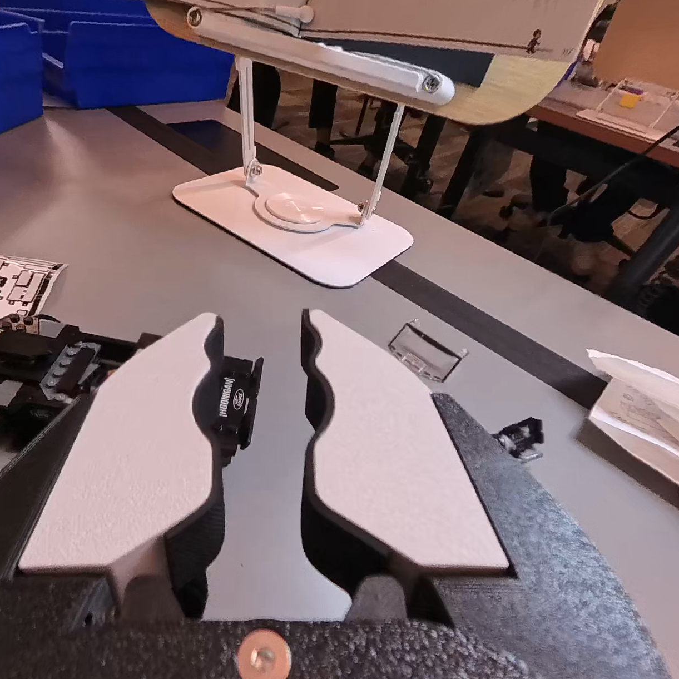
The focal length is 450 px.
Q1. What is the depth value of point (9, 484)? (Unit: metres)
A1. approx. 0.066 m

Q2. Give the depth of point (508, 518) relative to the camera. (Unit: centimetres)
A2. approx. 7.4 cm

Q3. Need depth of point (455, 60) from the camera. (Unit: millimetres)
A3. approx. 327 mm

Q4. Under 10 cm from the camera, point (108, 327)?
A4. no

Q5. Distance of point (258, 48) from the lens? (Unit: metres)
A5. approx. 0.339 m

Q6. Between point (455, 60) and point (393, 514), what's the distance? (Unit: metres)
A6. approx. 0.342 m

